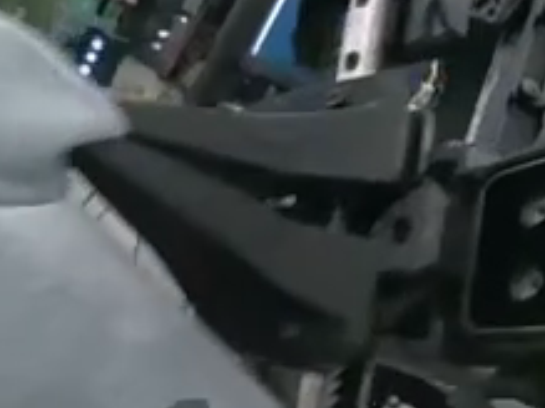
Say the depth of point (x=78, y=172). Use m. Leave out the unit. 0.152
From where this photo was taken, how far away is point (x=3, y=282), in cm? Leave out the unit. 11.9
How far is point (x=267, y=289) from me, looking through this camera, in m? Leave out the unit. 0.183
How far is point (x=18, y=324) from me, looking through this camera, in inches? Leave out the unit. 4.7
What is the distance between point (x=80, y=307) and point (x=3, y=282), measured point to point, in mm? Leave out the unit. 15
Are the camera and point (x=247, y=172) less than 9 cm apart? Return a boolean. False
